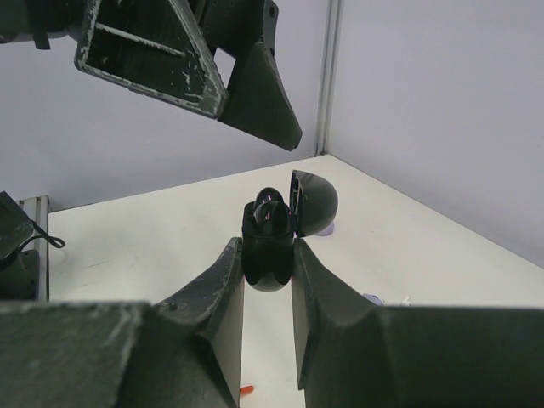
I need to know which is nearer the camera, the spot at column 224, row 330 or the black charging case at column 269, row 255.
The spot at column 224, row 330
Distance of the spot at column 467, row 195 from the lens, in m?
0.646 meters
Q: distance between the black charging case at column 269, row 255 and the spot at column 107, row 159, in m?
0.726 meters
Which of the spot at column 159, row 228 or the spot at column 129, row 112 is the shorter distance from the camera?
The spot at column 159, row 228
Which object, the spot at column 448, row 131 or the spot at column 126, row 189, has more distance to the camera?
The spot at column 126, row 189
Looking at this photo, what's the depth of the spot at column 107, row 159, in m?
0.735 meters
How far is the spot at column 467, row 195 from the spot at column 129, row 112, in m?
0.722 meters
